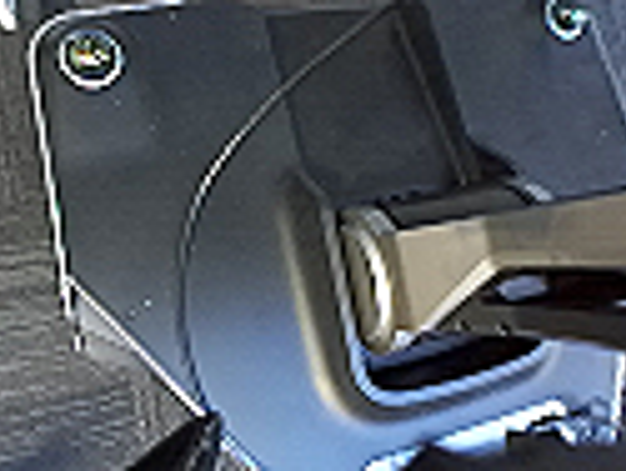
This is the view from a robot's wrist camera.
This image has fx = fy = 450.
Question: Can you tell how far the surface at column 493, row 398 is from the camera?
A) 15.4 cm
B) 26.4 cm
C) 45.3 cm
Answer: C

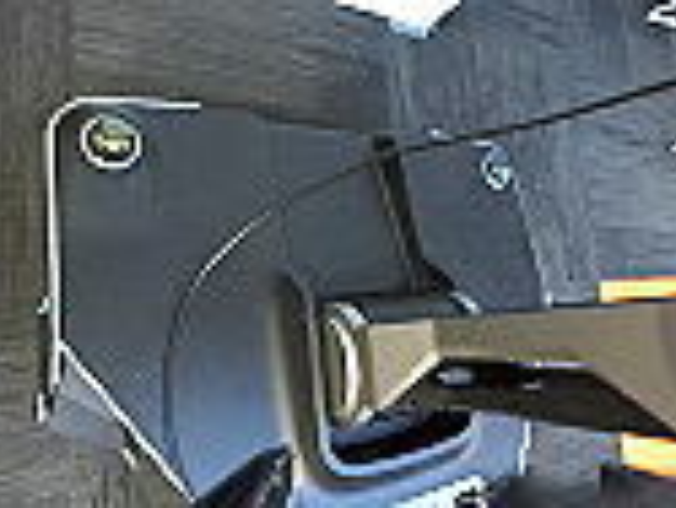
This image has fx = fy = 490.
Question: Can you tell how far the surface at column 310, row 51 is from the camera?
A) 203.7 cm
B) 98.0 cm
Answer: B

